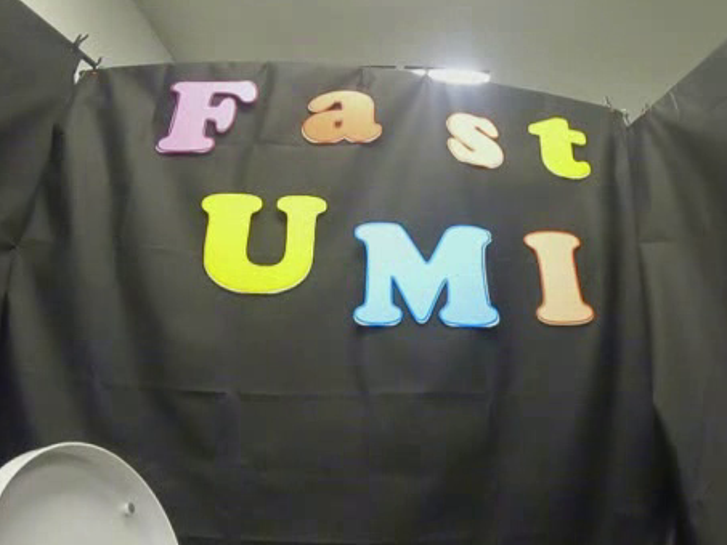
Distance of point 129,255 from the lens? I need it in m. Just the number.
1.265
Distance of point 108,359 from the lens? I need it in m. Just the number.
1.151
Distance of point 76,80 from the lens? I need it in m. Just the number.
1.517
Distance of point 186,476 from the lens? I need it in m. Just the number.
1.093
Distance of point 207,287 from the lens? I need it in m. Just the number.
1.285
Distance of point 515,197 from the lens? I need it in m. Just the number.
1.459
